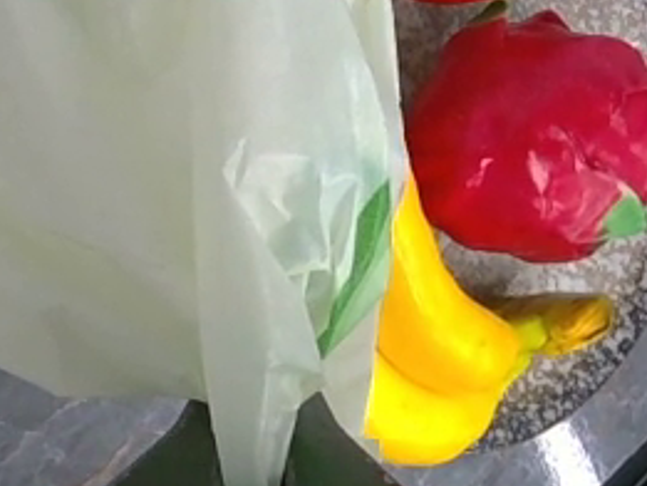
Which is further into the scene, the point at [526, 249] or the point at [554, 407]? Tell me briefly. -> The point at [554, 407] is farther.
Can you tell if the point at [591, 229] is closer to the camera than the point at [192, 464]? Write 1 for yes and 0 for no. -> 0
How far is the point at [554, 407] away from the point at [192, 464]? Tell me briefly. -> I'd say 0.378 m.
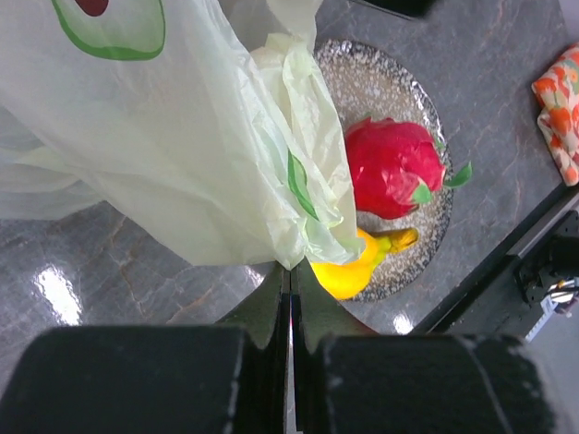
Which is further into the scene, the point at [561, 84] or the point at [433, 302]? Tell me briefly. -> The point at [561, 84] is farther.
Can you tell if the point at [91, 408] is closer to the camera than the point at [230, 122]? Write 1 for yes and 0 for no. -> 1
How far is the point at [230, 122] away from the point at [481, 280]? Tell me briefly. -> I'd say 0.498 m.
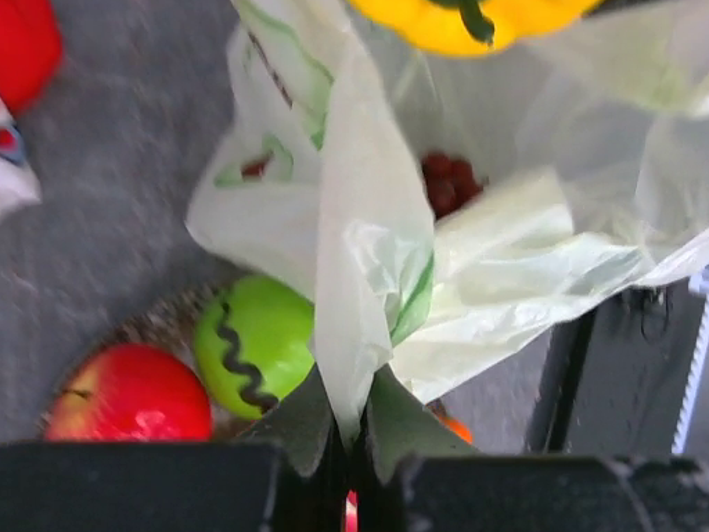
Which is further into the scene, the point at [101, 126] or the point at [629, 319]? Tell me briefly. -> The point at [629, 319] is farther.
Can you tell if the point at [496, 395] is closer to the camera than the point at [67, 57]? Write 1 for yes and 0 for no. -> 0
How far is the point at [67, 57] away from the point at [680, 417]? Tell me briefly. -> I'd say 0.559 m.
